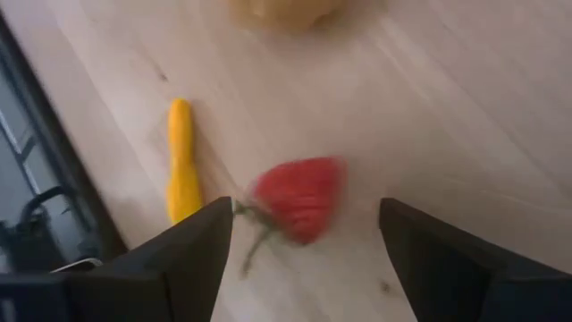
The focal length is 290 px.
- which nearer point column 281, row 133 vs point column 302, row 216: point column 302, row 216
- measured depth of the red strawberry seen at column 299, row 197: 11.1 centimeters
- point column 360, row 156 camera distance: 11.7 centimeters
- est. distance point column 24, row 63 to the red strawberry seen at column 299, row 197: 24.7 centimeters
- depth of point column 144, row 74: 17.1 centimeters
- proximity winner point column 24, row 63 vs point column 290, row 214: point column 290, row 214
- depth of point column 382, row 13: 11.1 centimeters
